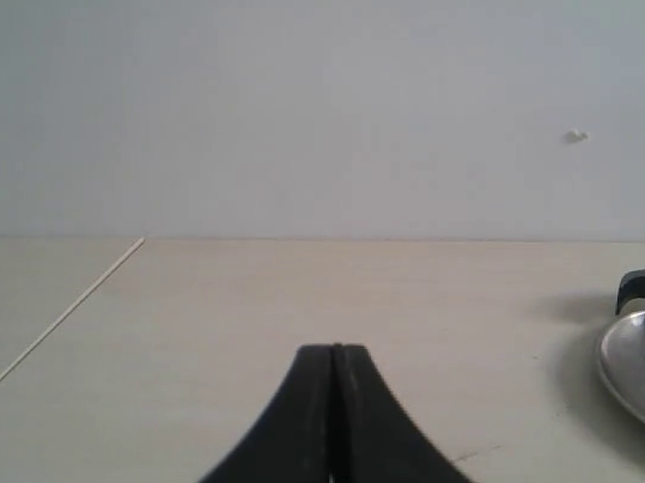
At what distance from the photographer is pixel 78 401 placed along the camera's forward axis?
0.475 metres

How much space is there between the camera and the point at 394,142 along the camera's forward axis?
2.139 ft

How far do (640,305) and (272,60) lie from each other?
1.424ft

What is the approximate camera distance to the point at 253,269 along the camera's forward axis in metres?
0.664

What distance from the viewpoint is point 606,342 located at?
0.464 meters

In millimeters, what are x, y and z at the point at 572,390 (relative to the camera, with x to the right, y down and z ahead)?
(186, 110, 440)

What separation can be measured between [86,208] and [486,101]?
1.642ft

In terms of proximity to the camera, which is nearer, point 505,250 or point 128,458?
point 128,458

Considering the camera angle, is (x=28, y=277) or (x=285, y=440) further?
(x=28, y=277)

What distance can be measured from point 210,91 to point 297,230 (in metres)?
0.193

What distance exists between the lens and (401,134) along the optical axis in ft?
2.120

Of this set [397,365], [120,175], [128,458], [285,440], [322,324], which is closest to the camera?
[285,440]

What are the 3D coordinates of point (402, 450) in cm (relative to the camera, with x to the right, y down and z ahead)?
(1.1, 2.8, 7.9)

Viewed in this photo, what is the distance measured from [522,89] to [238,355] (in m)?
0.390

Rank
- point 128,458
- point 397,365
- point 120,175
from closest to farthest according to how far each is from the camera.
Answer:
point 128,458, point 397,365, point 120,175

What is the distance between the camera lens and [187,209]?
0.731m

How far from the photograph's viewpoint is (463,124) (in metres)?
0.632

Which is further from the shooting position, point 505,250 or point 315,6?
point 505,250

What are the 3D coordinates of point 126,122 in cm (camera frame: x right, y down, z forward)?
(-22.6, -13.7, 68.3)

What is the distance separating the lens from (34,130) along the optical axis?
705 millimetres

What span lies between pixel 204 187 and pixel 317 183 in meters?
0.140

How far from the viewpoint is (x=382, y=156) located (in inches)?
26.06

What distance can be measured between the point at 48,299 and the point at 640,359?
0.567 metres
